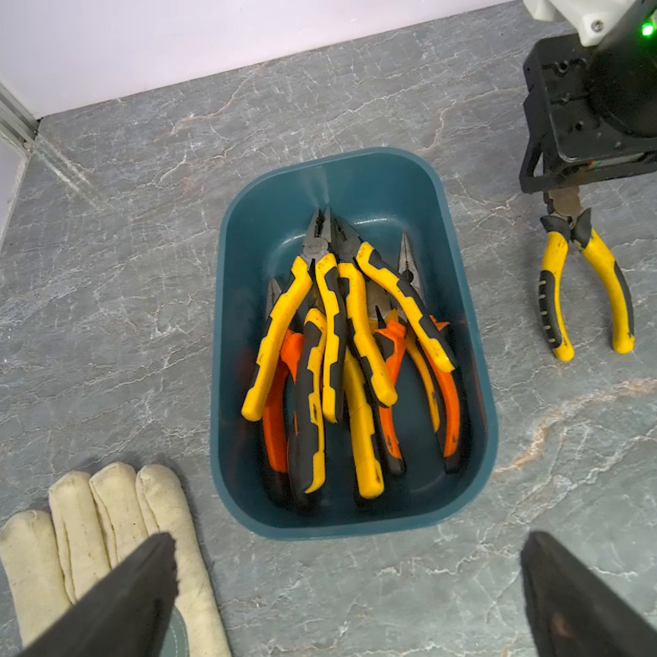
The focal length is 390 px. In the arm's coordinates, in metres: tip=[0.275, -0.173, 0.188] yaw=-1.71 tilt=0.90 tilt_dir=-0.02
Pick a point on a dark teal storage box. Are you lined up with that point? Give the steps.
Dark teal storage box: pixel (378, 186)
Spot straight below the gripper: (372, 536)
Gap right in the picture ≈ 0.013 m
Gap up in the picture ≈ 0.241 m
Picture right, in the arm's axes = (cos(yaw), sin(yaw)) = (cos(-1.71), sin(-1.71)) = (-0.139, -0.990)
Picture up, in the arm's axes = (-sin(yaw), cos(yaw)) = (0.990, -0.139)
Move = gap right × picture right + gap up × picture up = 0.013 × (-0.139, -0.990) + 0.241 × (0.990, -0.139) = (0.237, -0.046) m
New position = tip + move = (0.275, -0.173) + (0.237, -0.046) = (0.512, -0.219) m
Distance to move = √(0.237² + (-0.046)²) = 0.241 m
Lined up (within 0.02 m)? 0.241 ≥ 0.02, so no
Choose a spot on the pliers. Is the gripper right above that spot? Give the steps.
Pliers: pixel (568, 226)
Spot straight below the gripper: (372, 536)
Gap right in the picture ≈ 0.130 m
Gap up in the picture ≈ 0.164 m
Picture right, in the arm's axes = (cos(yaw), sin(yaw)) = (cos(-1.71), sin(-1.71)) = (-0.139, -0.990)
Picture up, in the arm's axes = (-sin(yaw), cos(yaw)) = (0.990, -0.139)
Move = gap right × picture right + gap up × picture up = 0.130 × (-0.139, -0.990) + 0.164 × (0.990, -0.139) = (0.144, -0.151) m
New position = tip + move = (0.275, -0.173) + (0.144, -0.151) = (0.419, -0.324) m
Distance to move = √(0.144² + (-0.151)²) = 0.209 m
Lined up (within 0.02 m)? 0.209 ≥ 0.02, so no
